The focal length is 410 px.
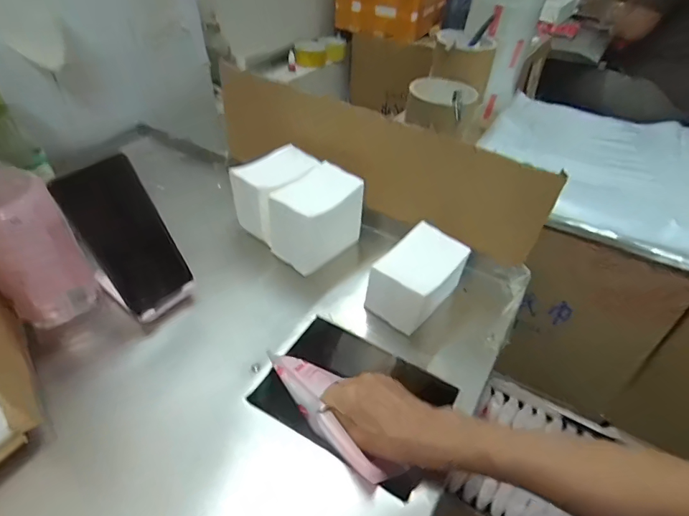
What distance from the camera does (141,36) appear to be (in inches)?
27.41

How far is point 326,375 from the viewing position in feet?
1.400

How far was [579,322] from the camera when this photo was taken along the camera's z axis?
62.5cm

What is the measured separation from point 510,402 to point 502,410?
1.3 cm

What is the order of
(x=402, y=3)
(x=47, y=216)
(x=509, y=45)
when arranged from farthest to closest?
1. (x=402, y=3)
2. (x=509, y=45)
3. (x=47, y=216)

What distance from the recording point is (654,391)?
63.2 centimetres

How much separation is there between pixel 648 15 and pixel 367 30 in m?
0.835

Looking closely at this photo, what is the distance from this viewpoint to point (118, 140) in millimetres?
730

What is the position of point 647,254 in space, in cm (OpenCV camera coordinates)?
(37.4, -0.4, 50.8)

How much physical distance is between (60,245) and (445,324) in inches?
17.48

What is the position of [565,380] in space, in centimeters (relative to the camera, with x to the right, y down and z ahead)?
(38.1, 21.2, 71.0)

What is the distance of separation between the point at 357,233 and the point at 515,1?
0.459m

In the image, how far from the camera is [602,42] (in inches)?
52.78

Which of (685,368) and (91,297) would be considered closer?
(91,297)

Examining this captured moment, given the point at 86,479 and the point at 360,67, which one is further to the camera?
the point at 360,67

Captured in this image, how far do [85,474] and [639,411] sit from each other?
81.8 cm

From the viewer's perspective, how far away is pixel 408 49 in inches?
43.79

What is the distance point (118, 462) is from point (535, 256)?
65.2 centimetres

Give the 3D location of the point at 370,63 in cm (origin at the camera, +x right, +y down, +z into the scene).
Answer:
(7.7, -57.0, 120.6)

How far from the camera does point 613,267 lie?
527 mm

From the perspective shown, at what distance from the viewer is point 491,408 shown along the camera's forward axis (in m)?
0.446

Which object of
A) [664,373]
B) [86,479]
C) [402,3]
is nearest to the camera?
[86,479]

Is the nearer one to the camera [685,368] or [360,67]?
[685,368]
